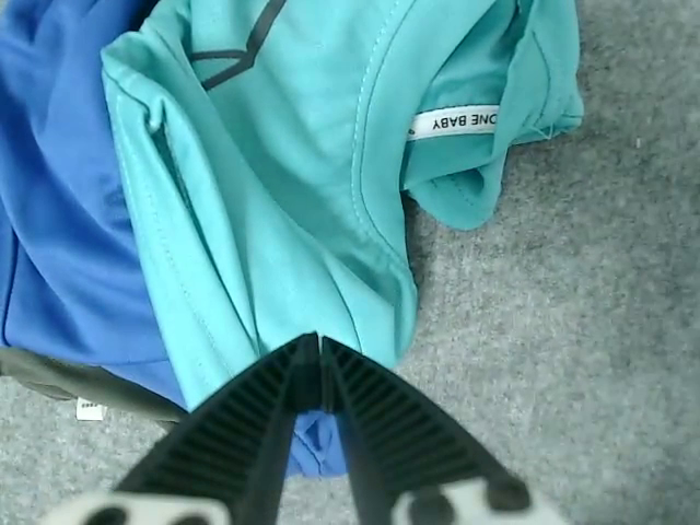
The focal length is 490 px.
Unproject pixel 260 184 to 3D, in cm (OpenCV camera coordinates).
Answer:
(-2.6, -2.3, 14.6)

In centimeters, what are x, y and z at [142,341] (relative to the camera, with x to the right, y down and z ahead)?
(-7.1, 2.7, 17.0)

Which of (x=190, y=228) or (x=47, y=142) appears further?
(x=47, y=142)

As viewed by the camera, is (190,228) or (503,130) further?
(503,130)

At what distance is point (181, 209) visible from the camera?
130mm

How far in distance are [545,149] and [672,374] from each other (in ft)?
0.372

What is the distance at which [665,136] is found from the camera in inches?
7.77

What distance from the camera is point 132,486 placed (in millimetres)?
78

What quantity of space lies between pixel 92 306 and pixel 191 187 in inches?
2.78

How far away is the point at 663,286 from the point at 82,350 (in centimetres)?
23.0

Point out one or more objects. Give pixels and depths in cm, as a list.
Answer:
- dark cloth (66,381): 20.7 cm
- blue shirt (55,219): 16.1 cm

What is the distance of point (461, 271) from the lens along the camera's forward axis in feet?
0.711

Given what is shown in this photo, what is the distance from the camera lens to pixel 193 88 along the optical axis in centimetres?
13.1

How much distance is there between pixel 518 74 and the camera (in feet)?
0.537

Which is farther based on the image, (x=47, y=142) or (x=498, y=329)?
(x=498, y=329)

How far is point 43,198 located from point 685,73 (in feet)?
0.783

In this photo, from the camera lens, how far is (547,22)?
16.7 cm

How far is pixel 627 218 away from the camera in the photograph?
0.205 metres
